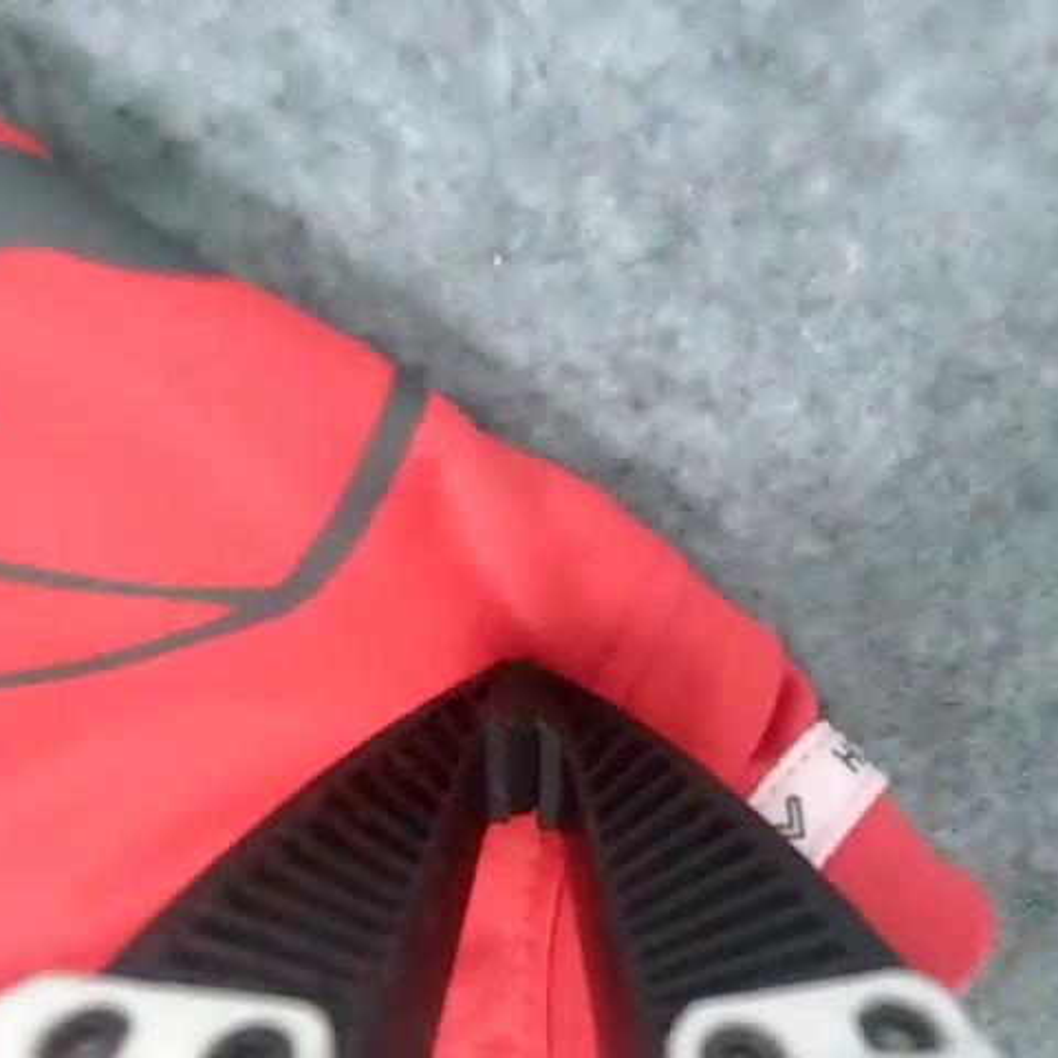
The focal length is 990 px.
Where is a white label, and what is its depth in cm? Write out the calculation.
Pixel: (823, 790)
Opposite edges: (780, 760), (856, 823)
Apparent span = √((856 - 780)² + (823 - 760)²) = 99 px
True span ≈ 1.1 cm
Depth = focal length × true span / apparent span = 990 × 1.1 / 99 = 11.0 cm
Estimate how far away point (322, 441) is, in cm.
9.9
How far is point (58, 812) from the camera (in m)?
0.11
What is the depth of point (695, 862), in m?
0.10
